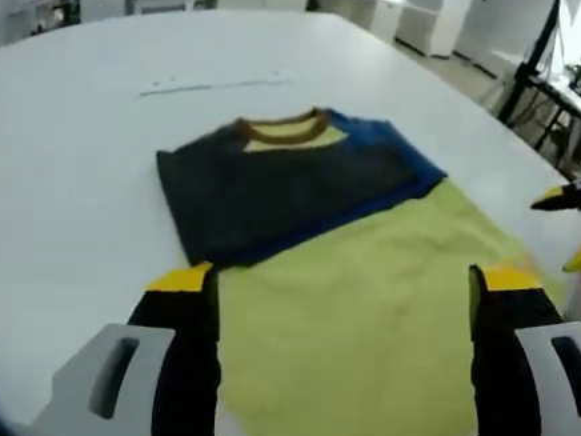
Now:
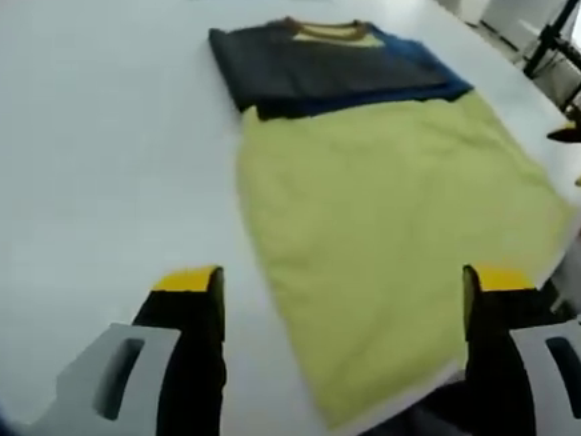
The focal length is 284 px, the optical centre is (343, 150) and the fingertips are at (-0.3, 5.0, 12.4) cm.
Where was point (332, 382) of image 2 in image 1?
out of view
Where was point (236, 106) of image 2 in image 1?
[186, 256]
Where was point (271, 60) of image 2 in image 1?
[220, 191]
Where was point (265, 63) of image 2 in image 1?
[214, 197]
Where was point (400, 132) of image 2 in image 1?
[367, 258]
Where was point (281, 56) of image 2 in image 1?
[232, 182]
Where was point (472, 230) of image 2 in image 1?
[450, 352]
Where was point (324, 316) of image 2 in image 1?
out of view
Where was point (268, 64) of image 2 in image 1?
[217, 198]
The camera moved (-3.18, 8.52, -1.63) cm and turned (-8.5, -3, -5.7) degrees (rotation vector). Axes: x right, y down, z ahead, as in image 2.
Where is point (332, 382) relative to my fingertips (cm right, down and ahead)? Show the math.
Match in image 1: out of view, so can't triangulate
Depth: about 12.1 cm
Right of the camera: about -0.6 cm
Down from the camera: about 13.1 cm
Offset = (right, down, depth) - fingertips = (-0.6, 13.1, 12.1) - (-0.3, 5.0, 12.4) = (-0.3, 8.1, -0.3) cm
Is that point where the fingertips would close? no
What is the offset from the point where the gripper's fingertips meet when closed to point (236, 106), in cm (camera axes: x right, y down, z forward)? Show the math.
Match in image 1: (186, 256)
Lens distortion: too large to triangulate
Depth: about 22.9 cm
Right of the camera: about -9.2 cm
Down from the camera: about -3.8 cm
Offset = (right, down, depth) - fingertips = (-9.2, -3.8, 22.9) - (-0.3, 5.0, 12.4) = (-8.9, -8.8, 10.5) cm
Is that point where the fingertips would close? no
